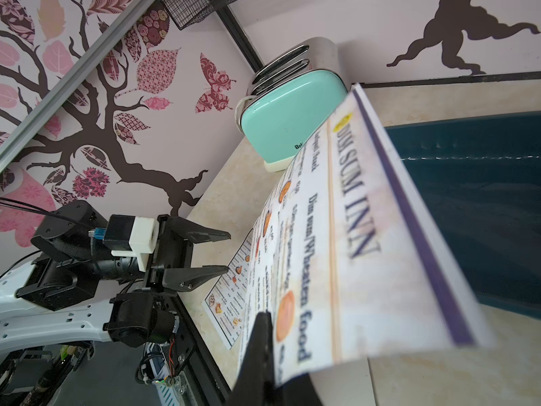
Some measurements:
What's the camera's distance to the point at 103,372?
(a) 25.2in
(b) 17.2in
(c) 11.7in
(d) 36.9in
(a)
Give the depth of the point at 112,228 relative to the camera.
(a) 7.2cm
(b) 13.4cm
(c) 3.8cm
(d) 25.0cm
(d)
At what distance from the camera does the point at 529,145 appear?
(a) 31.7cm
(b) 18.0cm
(a)
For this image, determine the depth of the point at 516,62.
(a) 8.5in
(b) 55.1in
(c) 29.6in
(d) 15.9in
(d)
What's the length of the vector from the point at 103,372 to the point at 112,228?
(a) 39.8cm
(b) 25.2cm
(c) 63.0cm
(c)
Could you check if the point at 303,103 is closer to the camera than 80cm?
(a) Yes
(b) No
(a)
